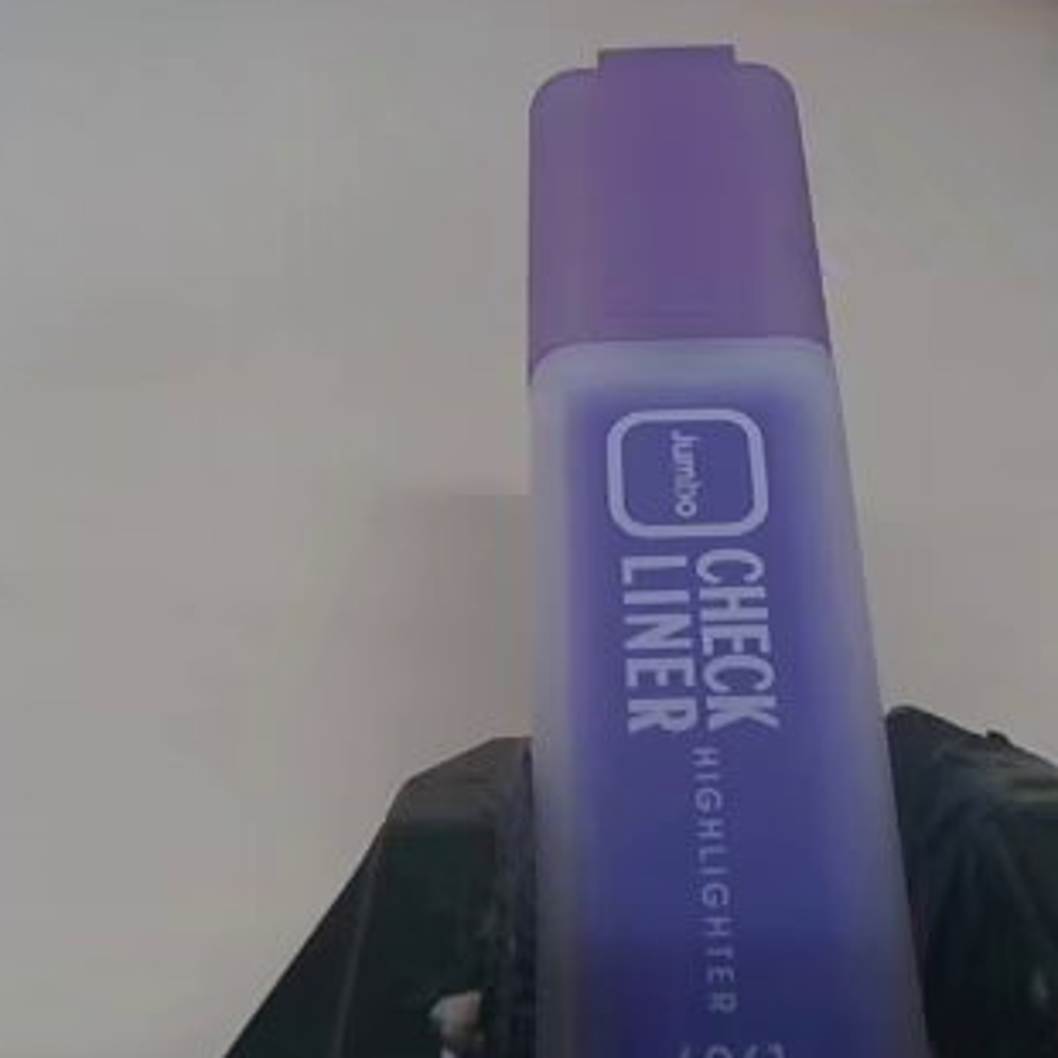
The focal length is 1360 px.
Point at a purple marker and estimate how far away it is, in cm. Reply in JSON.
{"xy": [708, 728], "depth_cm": 9.0}
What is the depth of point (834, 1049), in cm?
7.9
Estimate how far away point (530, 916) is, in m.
0.084
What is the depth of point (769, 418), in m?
0.104
